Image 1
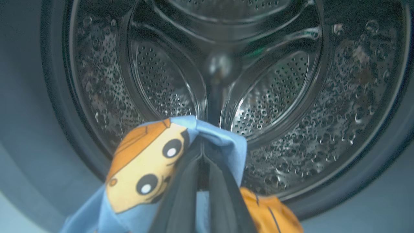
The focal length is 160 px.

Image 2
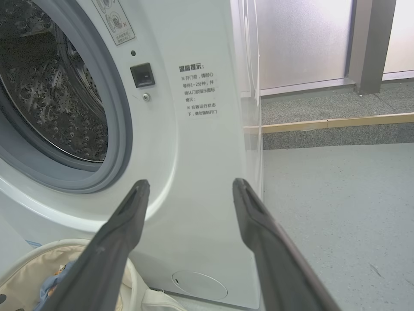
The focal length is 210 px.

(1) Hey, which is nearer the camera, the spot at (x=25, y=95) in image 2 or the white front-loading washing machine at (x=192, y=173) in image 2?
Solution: The white front-loading washing machine at (x=192, y=173) in image 2.
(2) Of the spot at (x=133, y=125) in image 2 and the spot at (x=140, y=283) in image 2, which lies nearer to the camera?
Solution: The spot at (x=133, y=125) in image 2.
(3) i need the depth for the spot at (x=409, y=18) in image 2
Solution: 82.2 cm.
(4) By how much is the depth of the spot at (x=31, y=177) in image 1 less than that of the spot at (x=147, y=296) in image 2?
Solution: 18.1 cm.
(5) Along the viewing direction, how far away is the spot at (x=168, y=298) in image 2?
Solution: 30.3 cm.
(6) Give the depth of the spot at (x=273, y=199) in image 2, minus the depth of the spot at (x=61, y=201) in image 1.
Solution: 52.1 cm.
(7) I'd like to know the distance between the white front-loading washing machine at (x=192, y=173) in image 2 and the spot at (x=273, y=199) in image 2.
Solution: 47.7 cm.
